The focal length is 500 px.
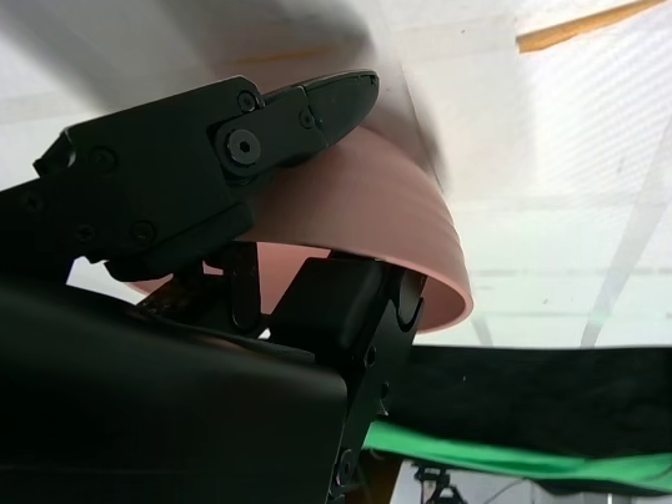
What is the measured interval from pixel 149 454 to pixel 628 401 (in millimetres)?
717

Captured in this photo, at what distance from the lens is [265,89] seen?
0.159m

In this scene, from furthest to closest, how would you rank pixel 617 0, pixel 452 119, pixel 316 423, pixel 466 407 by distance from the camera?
1. pixel 466 407
2. pixel 452 119
3. pixel 617 0
4. pixel 316 423

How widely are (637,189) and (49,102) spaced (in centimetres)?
22.4

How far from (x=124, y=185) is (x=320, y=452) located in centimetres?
5.6

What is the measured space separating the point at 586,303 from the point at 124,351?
1.083 feet

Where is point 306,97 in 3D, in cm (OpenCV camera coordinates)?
(-0.6, -3.2, 10.3)

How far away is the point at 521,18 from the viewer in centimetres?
12.1

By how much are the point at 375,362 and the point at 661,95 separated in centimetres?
11.6

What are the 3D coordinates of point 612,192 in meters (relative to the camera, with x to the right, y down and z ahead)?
(0.112, -0.024, 0.193)

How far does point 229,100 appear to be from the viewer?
0.089 m

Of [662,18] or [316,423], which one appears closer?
[316,423]

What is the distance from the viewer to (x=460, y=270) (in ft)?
0.450

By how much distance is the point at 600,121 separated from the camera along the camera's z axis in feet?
0.503

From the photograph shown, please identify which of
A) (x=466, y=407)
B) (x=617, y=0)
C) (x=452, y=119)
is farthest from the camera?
(x=466, y=407)

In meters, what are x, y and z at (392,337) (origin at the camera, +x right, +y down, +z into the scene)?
(0.014, 0.021, 0.119)

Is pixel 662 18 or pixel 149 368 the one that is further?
pixel 662 18

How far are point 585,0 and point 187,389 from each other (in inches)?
4.78

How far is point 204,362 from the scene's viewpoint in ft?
0.227

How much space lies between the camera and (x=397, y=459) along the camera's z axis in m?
1.089

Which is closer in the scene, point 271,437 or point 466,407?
point 271,437

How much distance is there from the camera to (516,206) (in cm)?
21.3

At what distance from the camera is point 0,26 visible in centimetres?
14.7
